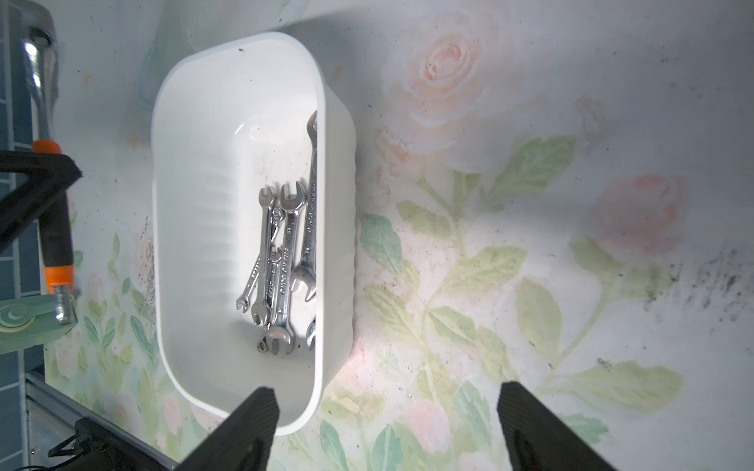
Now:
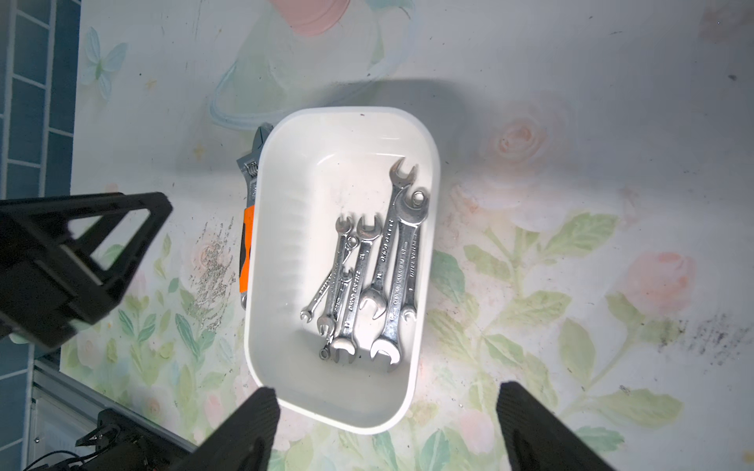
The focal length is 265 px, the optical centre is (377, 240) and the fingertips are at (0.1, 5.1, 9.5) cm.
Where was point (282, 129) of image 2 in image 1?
[169, 86]
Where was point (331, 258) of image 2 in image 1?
[259, 236]
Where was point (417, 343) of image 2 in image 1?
[319, 320]
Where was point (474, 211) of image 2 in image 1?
[405, 159]
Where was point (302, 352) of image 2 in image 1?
[240, 346]
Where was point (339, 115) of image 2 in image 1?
[219, 56]
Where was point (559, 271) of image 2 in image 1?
[508, 218]
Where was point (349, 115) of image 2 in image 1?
[229, 54]
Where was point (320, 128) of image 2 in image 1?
[212, 80]
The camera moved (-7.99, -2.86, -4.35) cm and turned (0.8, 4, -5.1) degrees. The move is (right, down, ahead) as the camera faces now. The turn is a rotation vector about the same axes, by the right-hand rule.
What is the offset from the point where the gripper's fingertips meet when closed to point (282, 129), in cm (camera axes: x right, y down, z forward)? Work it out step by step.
In image 1: (169, 86)
Lens distortion: small
Corrected for the turn = (169, 86) rotated by (-0.8, -4, 5.1) degrees = (155, 63)
Shift in x = 155 - 282 = -127 px
Pixels from centre = 155 - 377 = -222 px
Depth = (focal length * move right - pixels from centre * move ahead) / shift = (265 * (-7.99) - (-222) * (-4.35)) / (-127) = (-2117.35 - 965.7) / (-127) = -3083.05 / (-127) = 24.3 cm
Right of the camera ≈ -8.8 cm
Down from the camera ≈ -9.5 cm
Offset = (right, down, depth) - fingertips = (-8.8, -9.5, 24.3) - (0.1, 5.1, 9.5) = (-8.9, -14.6, 14.8) cm
Would closing now pinch that exact spot? no
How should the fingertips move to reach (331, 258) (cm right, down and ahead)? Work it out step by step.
In image 1: (259, 236)
Lens distortion: small
Corrected for the turn = (259, 236) rotated by (-0.8, -4, 5.1) degrees = (237, 228)
Shift in x = 237 - 331 = -94 px
Pixels from centre = 237 - 377 = -140 px
Depth = (focal length * move right - pixels from centre * move ahead) / shift = (265 * (-7.99) - (-140) * (-4.35)) / (-94) = (-2117.35 - 609) / (-94) = -2726.35 / (-94) = 29.0 cm
Right of the camera ≈ -5.1 cm
Down from the camera ≈ 1.8 cm
Offset = (right, down, depth) - fingertips = (-5.1, 1.8, 29.0) - (0.1, 5.1, 9.5) = (-5.2, -3.3, 19.5) cm
Would closing now pinch that exact spot? no
